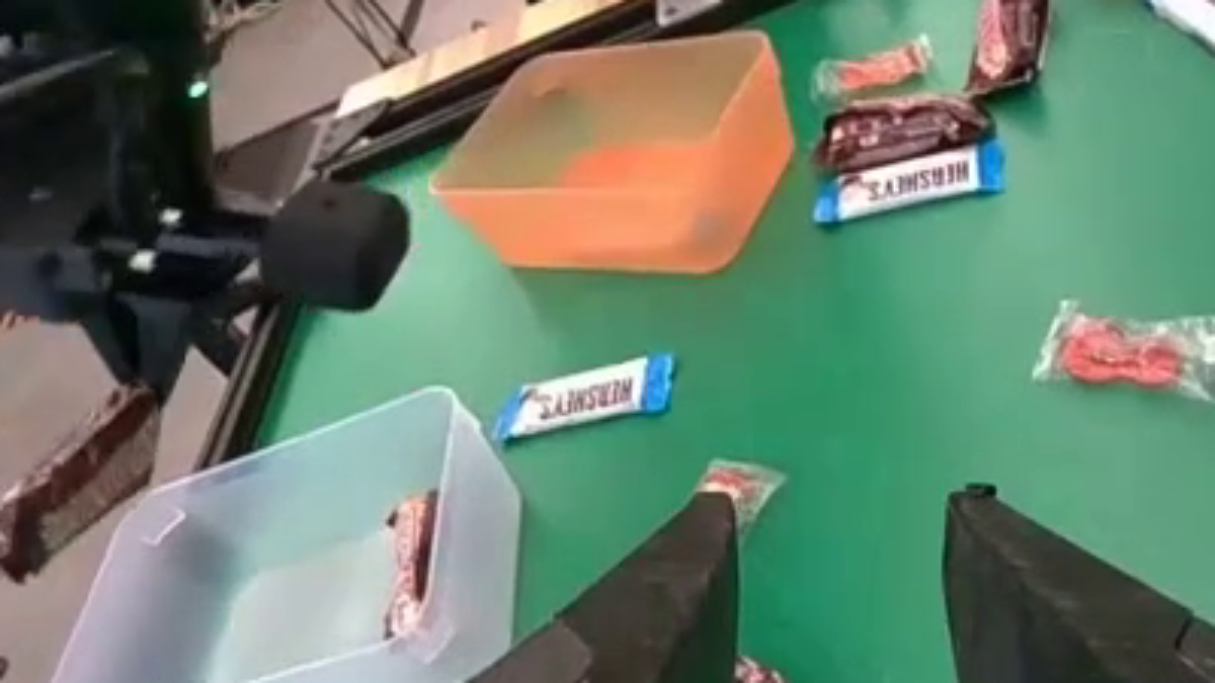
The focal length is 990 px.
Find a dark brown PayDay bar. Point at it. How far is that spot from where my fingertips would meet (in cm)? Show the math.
Where the fingertips would meet: pixel (844, 533), depth ≈ 11.0 cm
Dark brown PayDay bar: pixel (888, 129), depth ≈ 50.7 cm
Forward = object depth − fingertip depth = 50.7 − 11.0 = 39.7 cm
Right of the fingertips ≈ 6.0 cm
Down from the fingertips ≈ -13.9 cm
Distance = √(forward² + right² + down²) = √(39.7² + 6.0² + (-13.9)²) = 42.5 cm
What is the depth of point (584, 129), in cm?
62.5
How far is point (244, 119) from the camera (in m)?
3.311
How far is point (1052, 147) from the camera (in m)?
0.478
